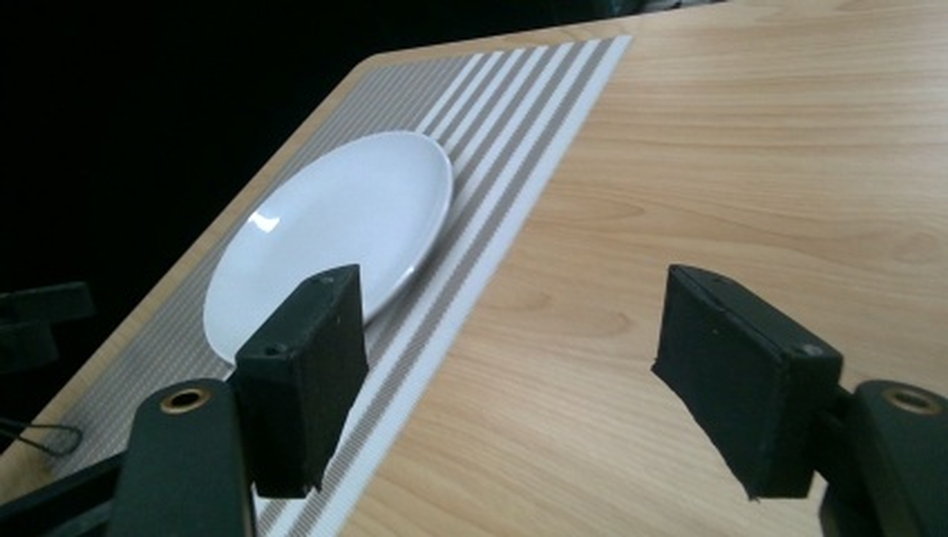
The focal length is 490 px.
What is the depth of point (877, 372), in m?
0.16
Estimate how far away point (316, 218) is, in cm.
38.7
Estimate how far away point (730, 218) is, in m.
0.22
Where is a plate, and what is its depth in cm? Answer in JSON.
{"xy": [356, 211], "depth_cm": 36.6}
